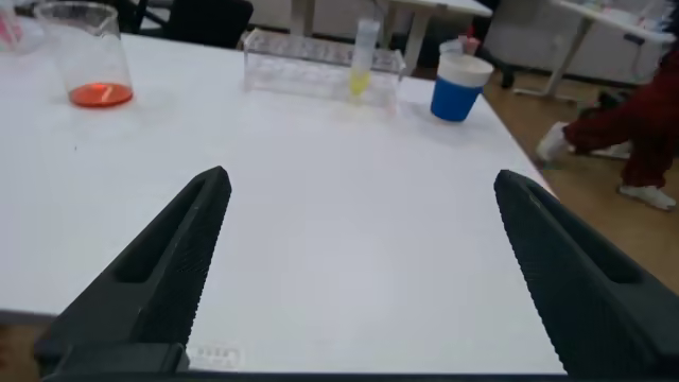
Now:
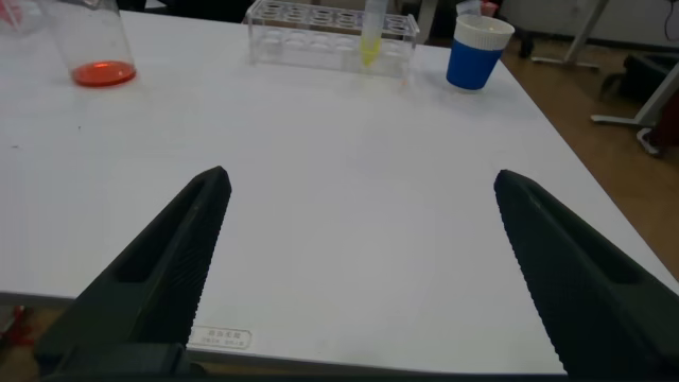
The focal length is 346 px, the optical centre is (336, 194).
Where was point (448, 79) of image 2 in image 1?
[432, 111]
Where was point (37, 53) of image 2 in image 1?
[35, 72]
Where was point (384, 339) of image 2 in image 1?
[367, 359]
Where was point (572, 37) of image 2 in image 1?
[549, 72]
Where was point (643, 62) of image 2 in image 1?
[615, 97]
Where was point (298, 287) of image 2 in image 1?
[286, 307]
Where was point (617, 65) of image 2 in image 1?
[592, 99]
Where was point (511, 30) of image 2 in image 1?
[490, 69]
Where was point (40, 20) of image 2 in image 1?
[39, 40]
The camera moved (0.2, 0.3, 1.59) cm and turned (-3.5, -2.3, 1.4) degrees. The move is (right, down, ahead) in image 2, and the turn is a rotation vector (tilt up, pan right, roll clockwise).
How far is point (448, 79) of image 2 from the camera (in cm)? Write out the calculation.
In image 1: (432, 111)
Lens distortion: small
Corrected for the turn = (432, 111) rotated by (3.5, 2.3, -1.4) degrees = (447, 85)
Shift in y = 85 - 79 = 6 px, too small to triangulate
Depth by eye ≈ 51.7 cm
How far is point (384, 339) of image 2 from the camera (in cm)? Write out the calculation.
In image 1: (367, 359)
Lens distortion: small
Corrected for the turn = (367, 359) rotated by (3.5, 2.3, -1.4) degrees = (384, 333)
Shift in y = 333 - 339 = -6 px, too small to triangulate
Depth by eye ≈ 22.9 cm
